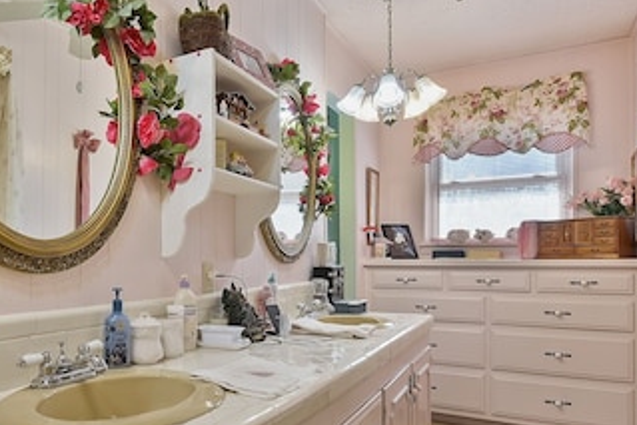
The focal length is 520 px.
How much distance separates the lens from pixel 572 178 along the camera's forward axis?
4.02 m

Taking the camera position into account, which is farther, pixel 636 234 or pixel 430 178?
pixel 430 178

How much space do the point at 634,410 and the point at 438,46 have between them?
2461 mm

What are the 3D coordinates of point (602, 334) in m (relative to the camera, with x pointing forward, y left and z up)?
(3.30, -1.51, -0.70)

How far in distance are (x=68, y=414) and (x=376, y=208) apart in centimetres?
336

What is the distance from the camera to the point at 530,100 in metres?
4.04

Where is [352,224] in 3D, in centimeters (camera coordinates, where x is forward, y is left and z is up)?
(369, -18, -9)

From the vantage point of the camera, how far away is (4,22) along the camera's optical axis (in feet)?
3.61

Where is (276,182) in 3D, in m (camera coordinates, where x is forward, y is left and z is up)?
(2.03, 0.18, 0.11)

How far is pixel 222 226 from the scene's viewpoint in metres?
1.97

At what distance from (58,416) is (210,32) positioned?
4.08ft

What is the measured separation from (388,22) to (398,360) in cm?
223

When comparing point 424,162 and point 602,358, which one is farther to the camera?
point 424,162

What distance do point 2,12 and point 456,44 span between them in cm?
323

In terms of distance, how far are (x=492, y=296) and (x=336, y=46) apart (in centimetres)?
184

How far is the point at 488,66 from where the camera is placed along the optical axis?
4222 millimetres

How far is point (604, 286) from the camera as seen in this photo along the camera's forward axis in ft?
10.9

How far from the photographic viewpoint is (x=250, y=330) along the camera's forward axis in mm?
1742

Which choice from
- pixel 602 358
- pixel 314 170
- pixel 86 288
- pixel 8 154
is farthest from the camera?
pixel 602 358

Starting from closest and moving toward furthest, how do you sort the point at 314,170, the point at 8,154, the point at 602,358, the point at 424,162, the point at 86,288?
the point at 8,154
the point at 86,288
the point at 314,170
the point at 602,358
the point at 424,162

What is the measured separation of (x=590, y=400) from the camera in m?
3.31

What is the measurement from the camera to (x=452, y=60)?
4.15m

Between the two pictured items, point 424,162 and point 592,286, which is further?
point 424,162
